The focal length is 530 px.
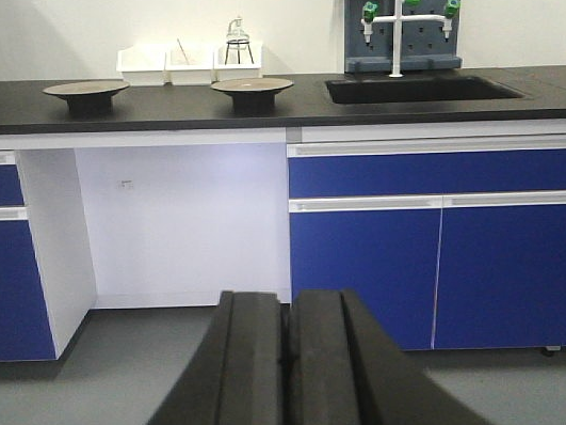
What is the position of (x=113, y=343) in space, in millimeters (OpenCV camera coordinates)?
(-539, 416, 1718)

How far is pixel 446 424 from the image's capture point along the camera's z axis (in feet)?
0.232

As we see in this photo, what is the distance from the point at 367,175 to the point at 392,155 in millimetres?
79

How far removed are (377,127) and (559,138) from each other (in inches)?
17.29

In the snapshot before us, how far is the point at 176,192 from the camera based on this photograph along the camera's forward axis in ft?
5.629

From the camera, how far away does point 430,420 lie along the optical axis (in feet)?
0.235

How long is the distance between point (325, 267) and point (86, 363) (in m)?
0.801

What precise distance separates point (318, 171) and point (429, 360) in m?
0.677

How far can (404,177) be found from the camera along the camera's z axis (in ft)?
4.302

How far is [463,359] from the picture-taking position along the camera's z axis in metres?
1.558

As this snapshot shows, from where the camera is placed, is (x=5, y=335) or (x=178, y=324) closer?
(x=5, y=335)

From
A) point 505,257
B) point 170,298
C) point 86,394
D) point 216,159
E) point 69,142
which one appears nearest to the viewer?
point 69,142

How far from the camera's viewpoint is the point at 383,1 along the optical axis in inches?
70.91

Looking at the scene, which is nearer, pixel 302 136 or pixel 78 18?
pixel 302 136

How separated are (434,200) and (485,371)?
53.9 cm

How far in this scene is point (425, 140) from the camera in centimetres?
127.5

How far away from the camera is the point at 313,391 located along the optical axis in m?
0.086

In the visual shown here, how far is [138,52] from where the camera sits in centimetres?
187.6

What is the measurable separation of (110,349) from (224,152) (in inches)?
28.08

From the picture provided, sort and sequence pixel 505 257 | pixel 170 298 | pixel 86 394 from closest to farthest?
1. pixel 505 257
2. pixel 86 394
3. pixel 170 298

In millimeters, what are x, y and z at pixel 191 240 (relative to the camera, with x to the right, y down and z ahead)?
(-307, 95, 1778)

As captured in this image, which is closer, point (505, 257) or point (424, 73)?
point (505, 257)

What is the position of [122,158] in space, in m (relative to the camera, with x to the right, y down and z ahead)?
(-0.509, -0.170, 1.675)
